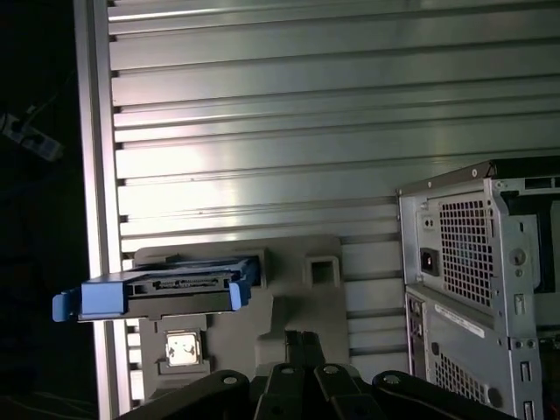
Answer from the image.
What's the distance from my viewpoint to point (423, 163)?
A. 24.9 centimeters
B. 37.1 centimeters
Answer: B. 37.1 centimeters
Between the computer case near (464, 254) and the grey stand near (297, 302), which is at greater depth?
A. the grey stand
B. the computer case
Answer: A. the grey stand
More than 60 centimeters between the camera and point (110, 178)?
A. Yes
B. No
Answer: B. No
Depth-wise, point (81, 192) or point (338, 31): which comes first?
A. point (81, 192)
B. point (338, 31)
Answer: B. point (338, 31)
